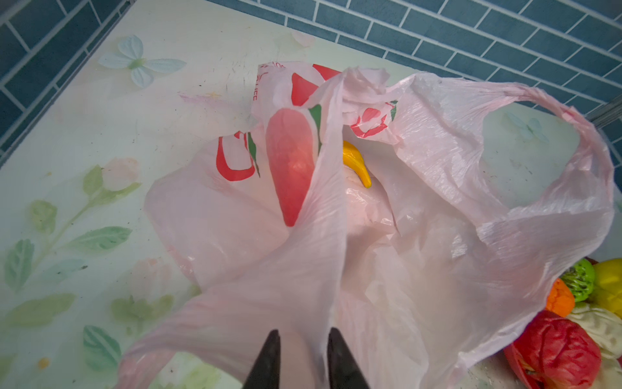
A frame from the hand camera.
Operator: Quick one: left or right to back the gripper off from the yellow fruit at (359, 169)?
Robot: left
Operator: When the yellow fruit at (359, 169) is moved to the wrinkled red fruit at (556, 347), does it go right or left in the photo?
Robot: right
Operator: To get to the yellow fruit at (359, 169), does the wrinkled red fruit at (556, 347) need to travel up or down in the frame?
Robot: up
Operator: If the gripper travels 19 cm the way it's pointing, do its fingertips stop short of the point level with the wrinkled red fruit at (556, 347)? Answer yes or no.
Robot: no
